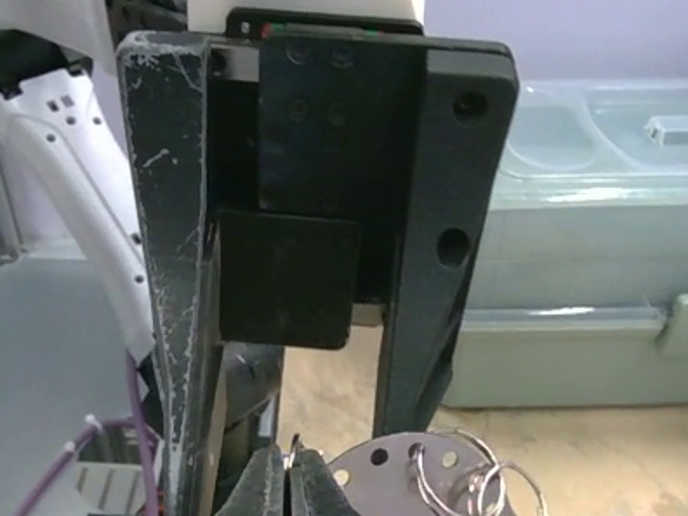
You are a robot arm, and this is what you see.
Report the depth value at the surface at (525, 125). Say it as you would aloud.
Fifty-nine centimetres

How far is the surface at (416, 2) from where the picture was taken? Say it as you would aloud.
Nineteen centimetres

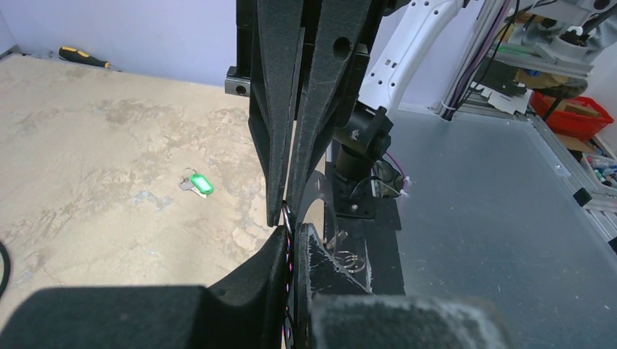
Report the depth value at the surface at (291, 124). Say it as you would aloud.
Thirteen centimetres

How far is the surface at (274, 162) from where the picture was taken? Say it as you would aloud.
Thirteen centimetres

